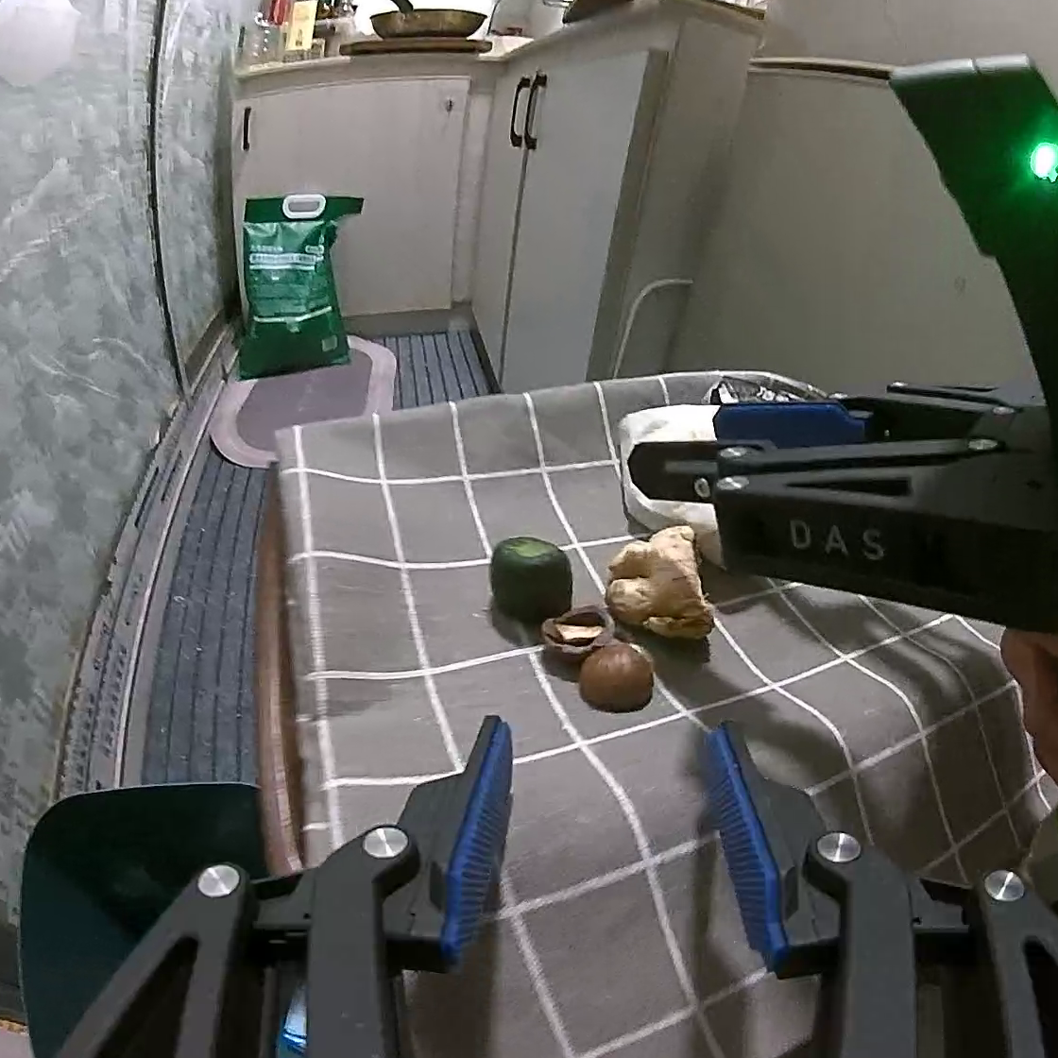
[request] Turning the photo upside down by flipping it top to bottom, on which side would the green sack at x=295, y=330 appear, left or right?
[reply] left
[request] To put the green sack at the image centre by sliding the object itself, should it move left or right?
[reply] right
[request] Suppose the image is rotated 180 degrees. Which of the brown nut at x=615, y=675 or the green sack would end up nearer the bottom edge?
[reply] the green sack
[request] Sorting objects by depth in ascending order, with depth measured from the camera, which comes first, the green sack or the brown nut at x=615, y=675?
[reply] the brown nut
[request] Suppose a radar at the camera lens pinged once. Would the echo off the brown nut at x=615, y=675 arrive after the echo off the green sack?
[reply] no
